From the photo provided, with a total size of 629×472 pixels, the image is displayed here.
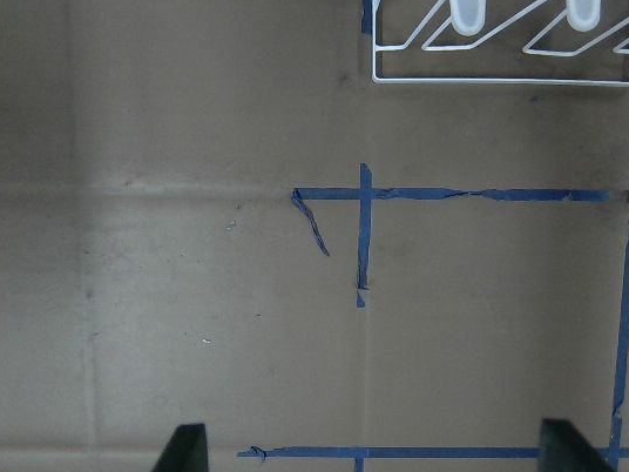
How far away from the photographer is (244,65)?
0.463 meters

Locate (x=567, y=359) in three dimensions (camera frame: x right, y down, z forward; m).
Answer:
(0.232, 0.114, 0.490)

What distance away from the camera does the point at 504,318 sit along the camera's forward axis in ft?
1.595

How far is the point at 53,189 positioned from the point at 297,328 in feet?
0.805

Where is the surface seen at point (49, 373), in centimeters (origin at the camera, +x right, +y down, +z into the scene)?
(-24.1, 12.6, 50.2)

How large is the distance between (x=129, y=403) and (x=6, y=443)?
0.123 metres

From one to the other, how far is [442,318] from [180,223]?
0.818ft

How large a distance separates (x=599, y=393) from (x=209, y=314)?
366 mm

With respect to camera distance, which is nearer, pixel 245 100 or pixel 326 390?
pixel 245 100

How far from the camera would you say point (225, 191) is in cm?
47.7

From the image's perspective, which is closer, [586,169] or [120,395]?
[586,169]

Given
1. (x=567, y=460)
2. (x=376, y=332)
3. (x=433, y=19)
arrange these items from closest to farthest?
1. (x=567, y=460)
2. (x=433, y=19)
3. (x=376, y=332)

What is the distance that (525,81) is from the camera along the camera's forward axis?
45.8cm

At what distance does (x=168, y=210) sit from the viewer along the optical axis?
0.480 metres

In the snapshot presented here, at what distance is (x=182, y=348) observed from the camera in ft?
1.630

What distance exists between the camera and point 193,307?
49.2 centimetres

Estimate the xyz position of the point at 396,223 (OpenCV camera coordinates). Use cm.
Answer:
(7.2, -1.1, 47.7)

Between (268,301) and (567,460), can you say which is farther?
(268,301)

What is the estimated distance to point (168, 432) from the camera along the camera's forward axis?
1.665ft

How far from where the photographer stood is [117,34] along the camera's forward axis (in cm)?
46.1

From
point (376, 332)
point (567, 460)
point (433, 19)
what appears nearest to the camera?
point (567, 460)

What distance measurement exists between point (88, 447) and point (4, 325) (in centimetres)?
13.6

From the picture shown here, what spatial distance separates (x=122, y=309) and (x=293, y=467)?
0.707 feet
